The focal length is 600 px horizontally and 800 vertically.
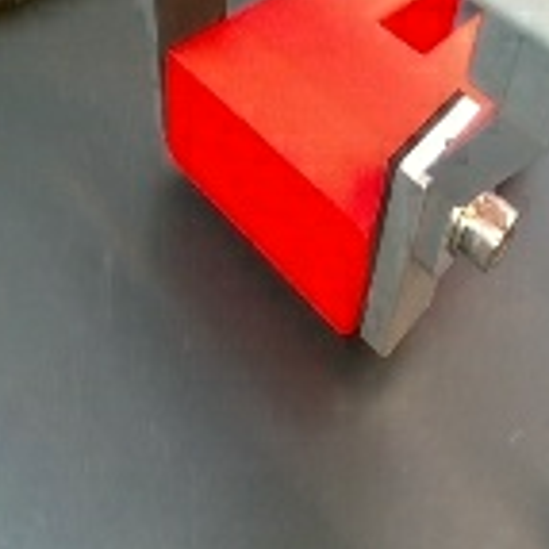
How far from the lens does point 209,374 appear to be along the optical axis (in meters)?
0.135

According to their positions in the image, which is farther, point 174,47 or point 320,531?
point 174,47

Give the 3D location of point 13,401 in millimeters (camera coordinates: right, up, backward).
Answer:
(-56, -20, -125)

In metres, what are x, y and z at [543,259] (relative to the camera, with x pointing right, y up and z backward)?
(0.073, 0.003, -0.169)

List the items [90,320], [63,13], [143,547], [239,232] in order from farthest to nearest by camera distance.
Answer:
[63,13] → [239,232] → [90,320] → [143,547]

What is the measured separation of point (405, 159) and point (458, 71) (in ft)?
0.206

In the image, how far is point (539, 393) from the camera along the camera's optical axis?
14.4 centimetres

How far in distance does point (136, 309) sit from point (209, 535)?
47 millimetres

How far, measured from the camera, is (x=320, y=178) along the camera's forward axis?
132 mm

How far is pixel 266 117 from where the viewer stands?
142 millimetres

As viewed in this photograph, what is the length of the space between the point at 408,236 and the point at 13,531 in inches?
3.39

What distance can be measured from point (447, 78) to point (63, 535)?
4.87 inches

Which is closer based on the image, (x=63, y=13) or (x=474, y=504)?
(x=474, y=504)

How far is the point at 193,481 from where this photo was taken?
0.395ft

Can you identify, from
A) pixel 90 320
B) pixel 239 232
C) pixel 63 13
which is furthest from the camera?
pixel 63 13

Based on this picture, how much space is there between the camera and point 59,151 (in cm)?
16.8

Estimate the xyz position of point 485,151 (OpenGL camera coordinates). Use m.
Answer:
(0.035, 0.015, -0.104)

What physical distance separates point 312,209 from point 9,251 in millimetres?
75

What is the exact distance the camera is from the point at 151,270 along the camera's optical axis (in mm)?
149

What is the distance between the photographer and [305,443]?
0.421 feet

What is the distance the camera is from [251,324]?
144 millimetres

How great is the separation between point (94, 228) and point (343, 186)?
0.066 meters

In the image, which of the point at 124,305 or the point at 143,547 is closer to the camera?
the point at 143,547
